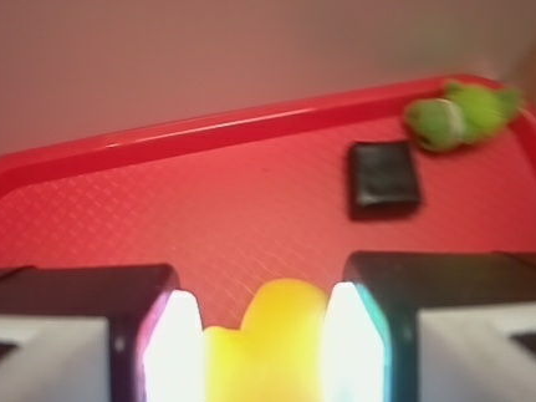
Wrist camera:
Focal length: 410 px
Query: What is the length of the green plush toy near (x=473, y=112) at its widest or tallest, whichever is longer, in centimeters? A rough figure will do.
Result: 8 centimeters
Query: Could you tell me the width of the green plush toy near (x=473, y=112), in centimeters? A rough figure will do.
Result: 5 centimeters
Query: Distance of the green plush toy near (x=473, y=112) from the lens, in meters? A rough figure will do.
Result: 0.28 meters
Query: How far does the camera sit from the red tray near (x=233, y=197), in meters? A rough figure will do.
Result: 0.28 meters
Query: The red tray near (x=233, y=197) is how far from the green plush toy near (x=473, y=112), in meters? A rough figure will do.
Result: 0.18 meters
